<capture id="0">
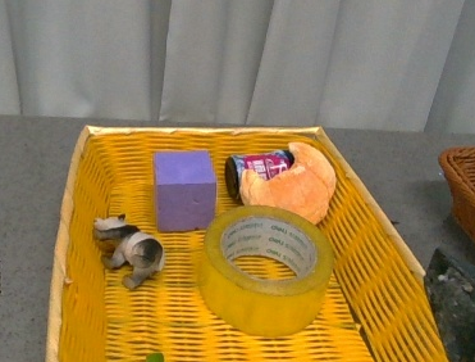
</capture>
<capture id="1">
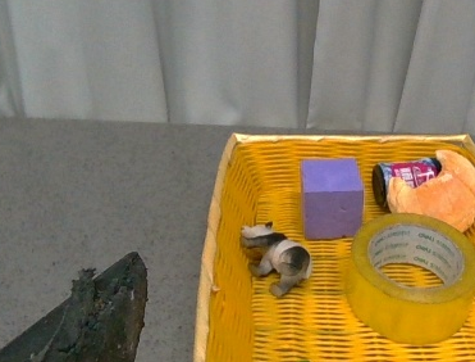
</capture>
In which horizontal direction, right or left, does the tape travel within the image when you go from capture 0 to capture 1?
right
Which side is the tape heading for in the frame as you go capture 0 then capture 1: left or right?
right
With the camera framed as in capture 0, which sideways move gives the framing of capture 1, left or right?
left
